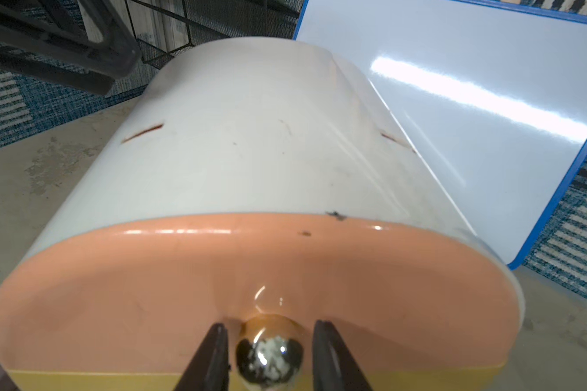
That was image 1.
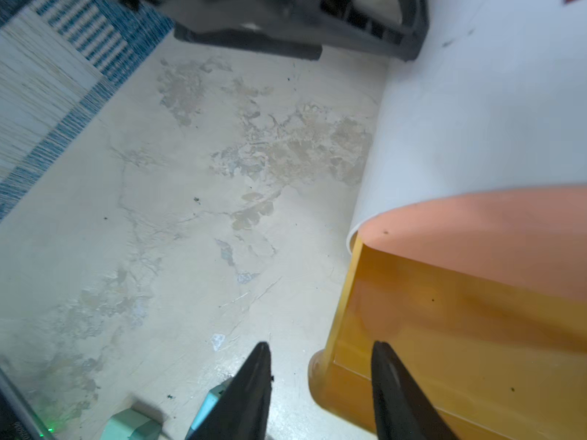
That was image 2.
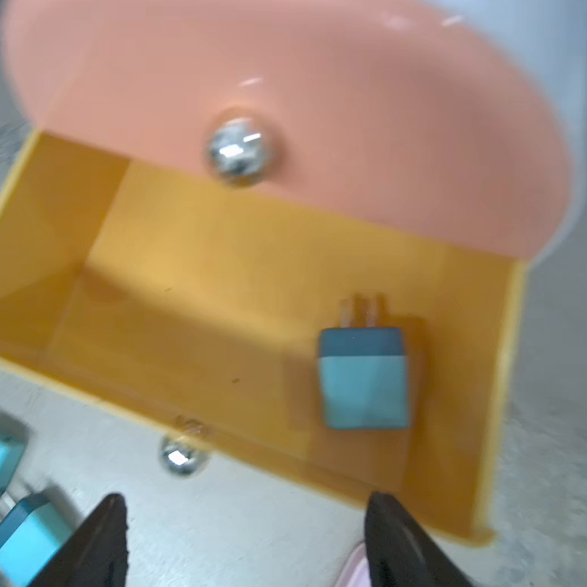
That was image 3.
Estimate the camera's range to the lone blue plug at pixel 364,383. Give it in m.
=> 0.185
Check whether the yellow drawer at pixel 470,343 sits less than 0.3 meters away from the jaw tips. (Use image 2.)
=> Yep.
